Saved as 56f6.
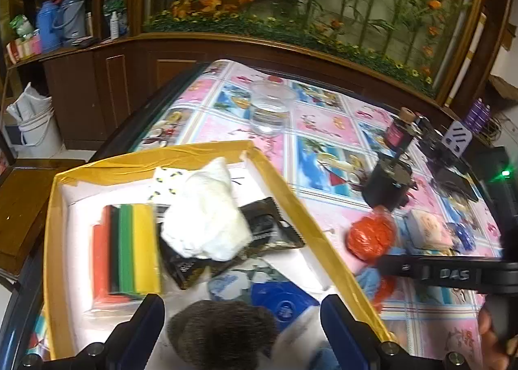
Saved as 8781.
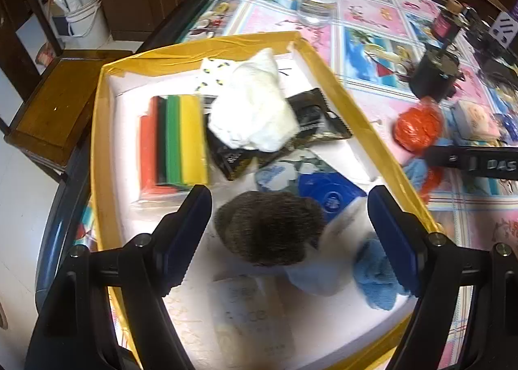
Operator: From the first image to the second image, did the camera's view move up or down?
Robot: down
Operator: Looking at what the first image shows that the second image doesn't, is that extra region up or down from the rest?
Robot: up
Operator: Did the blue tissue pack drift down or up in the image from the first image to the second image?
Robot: up
